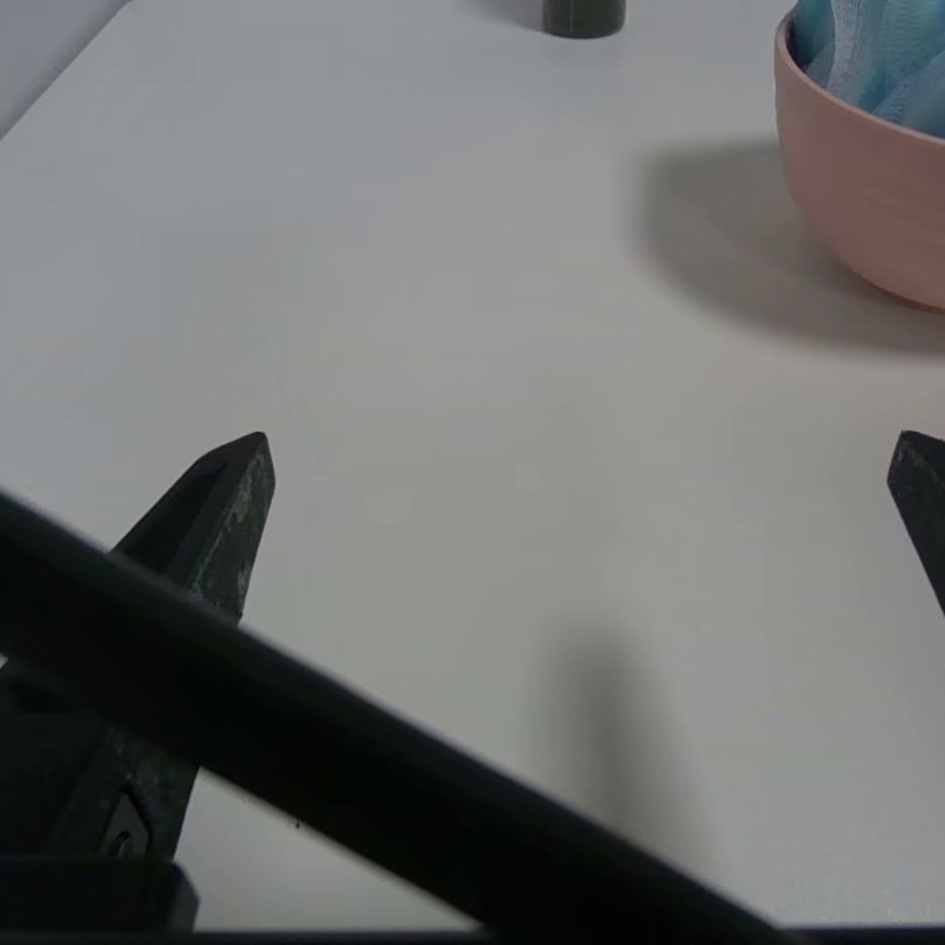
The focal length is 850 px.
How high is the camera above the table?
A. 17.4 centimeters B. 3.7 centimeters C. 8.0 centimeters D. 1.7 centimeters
A
